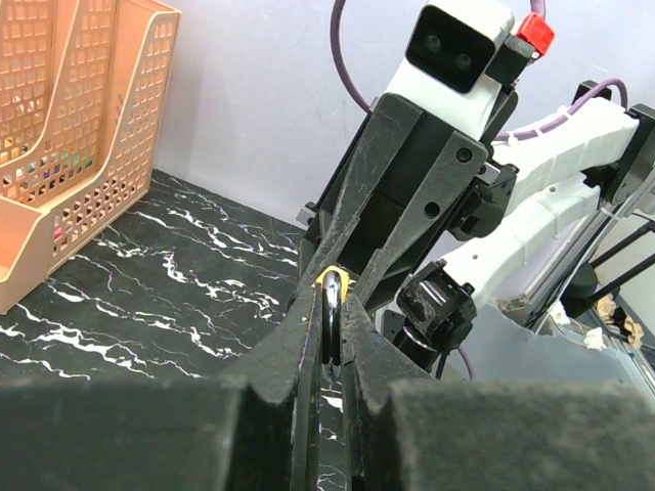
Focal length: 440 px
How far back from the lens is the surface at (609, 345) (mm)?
865

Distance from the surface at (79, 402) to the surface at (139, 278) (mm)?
555

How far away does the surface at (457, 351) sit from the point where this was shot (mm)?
664

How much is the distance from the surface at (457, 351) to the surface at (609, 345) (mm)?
421

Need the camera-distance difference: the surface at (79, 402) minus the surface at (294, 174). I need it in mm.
-749

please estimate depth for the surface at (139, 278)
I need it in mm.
546

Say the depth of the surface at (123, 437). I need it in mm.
32

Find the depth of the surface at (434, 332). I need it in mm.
499

